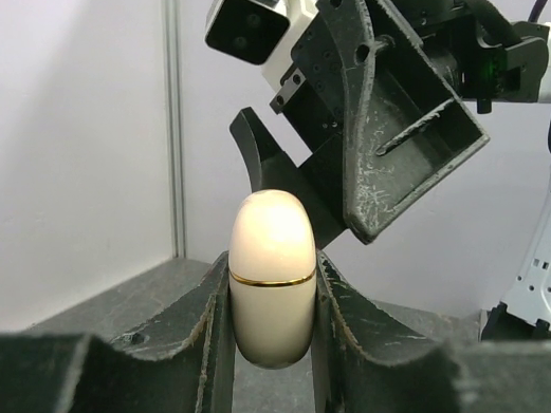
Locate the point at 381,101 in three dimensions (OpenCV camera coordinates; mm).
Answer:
(46, -45, 179)

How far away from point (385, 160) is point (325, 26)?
8.9cm

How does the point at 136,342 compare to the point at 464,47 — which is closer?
the point at 136,342

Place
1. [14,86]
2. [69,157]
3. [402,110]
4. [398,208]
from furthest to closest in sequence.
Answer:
[69,157] → [14,86] → [402,110] → [398,208]

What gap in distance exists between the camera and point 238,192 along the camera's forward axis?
0.989m

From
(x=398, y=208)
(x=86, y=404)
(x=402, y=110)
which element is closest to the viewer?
(x=86, y=404)

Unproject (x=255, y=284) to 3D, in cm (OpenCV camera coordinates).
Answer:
(-0.5, 1.9, 9.9)

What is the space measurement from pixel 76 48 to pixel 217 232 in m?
0.504

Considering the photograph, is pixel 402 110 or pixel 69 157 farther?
pixel 69 157

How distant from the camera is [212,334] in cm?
8.3

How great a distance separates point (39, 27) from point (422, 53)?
743mm

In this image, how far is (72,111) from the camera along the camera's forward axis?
78.2 centimetres

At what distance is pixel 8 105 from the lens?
0.679 m

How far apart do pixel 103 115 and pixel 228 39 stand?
2.231 feet

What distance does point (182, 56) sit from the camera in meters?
0.982

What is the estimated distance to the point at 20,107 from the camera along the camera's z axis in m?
0.695

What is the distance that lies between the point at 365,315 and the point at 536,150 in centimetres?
75.1

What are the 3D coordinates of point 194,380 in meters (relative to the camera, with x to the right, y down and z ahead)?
(-0.012, 0.026, 0.062)

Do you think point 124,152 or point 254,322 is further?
point 124,152

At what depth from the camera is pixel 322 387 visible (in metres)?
0.099

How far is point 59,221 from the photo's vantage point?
0.786 metres

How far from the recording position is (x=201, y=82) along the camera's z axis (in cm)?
97.4

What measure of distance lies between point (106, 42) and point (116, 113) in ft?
0.459
